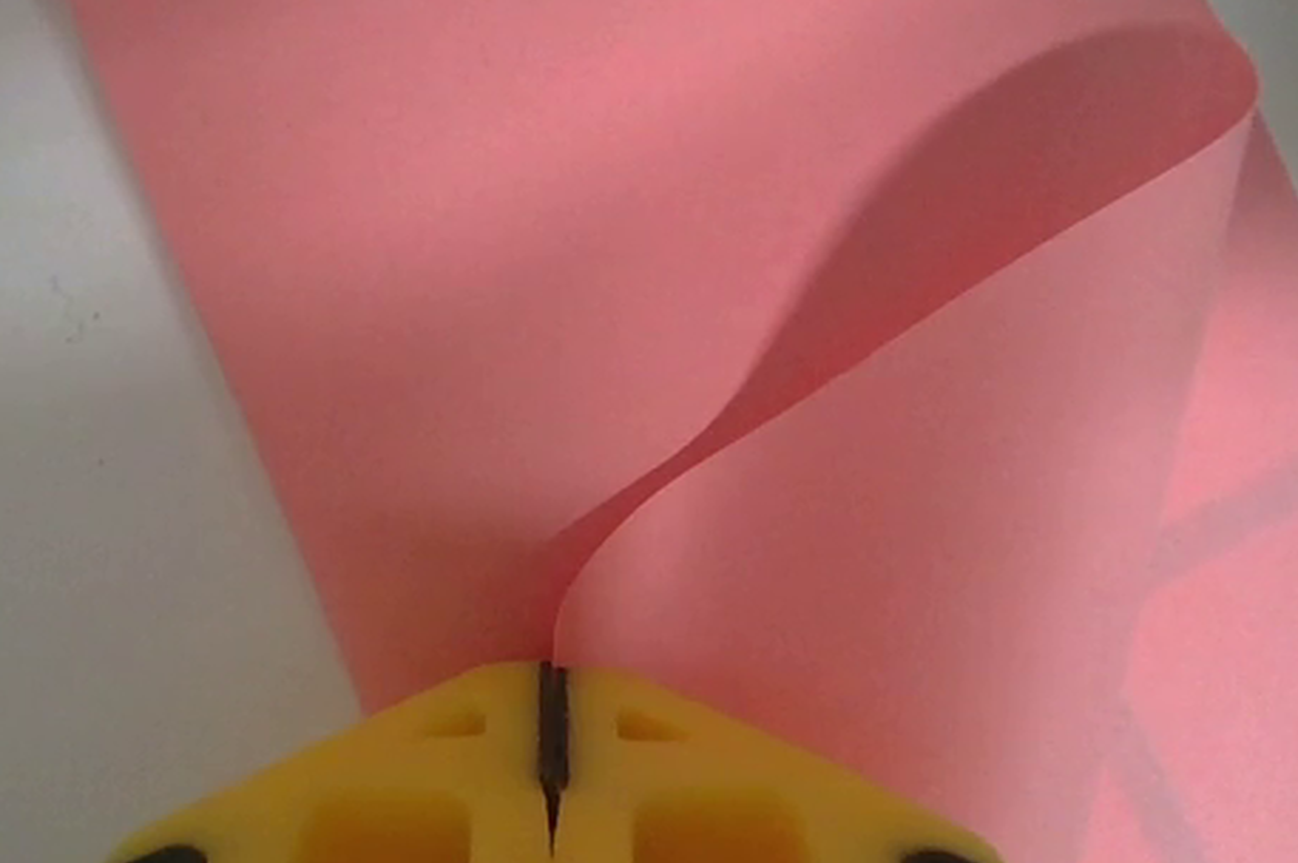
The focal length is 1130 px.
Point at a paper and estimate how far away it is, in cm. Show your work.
Position in the image: (677, 83)
Edge pixels: (275, 481), (1245, 63)
Apparent size = √((1245 - 275)² + (481 - 63)²) = 1056 px
Actual size ≈ 9.9 cm
Depth = focal length · actual size / apparent size = 1130 · 9.9 / 1056 = 10.6 cm
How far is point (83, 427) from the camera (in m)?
0.095
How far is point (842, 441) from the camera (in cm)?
9.8
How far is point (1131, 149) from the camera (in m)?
0.105
